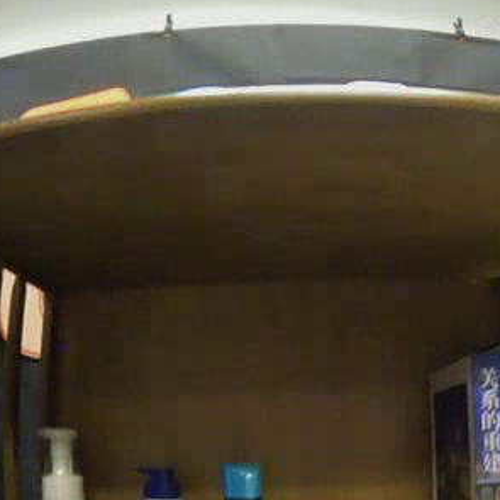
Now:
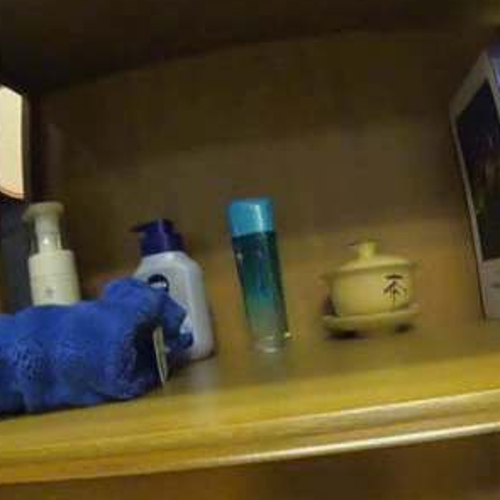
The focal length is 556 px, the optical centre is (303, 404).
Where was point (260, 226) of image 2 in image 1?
[249, 492]
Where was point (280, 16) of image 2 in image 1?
[295, 264]
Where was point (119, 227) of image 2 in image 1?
[123, 445]
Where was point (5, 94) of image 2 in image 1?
[30, 292]
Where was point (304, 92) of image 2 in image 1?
[304, 341]
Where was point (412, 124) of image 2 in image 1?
[396, 384]
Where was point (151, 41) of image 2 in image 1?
[174, 270]
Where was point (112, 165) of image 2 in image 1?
[123, 385]
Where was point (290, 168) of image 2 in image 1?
[281, 417]
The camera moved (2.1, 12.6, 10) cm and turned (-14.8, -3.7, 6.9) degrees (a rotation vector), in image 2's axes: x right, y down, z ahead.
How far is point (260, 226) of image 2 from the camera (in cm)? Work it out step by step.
Same point in image 1: (249, 492)
Lens distortion: too large to triangulate
Depth by eye ≈ 44.0 cm
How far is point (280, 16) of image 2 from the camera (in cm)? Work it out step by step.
Same point in image 1: (295, 264)
Lens distortion: too large to triangulate
Depth by eye ≈ 41.9 cm
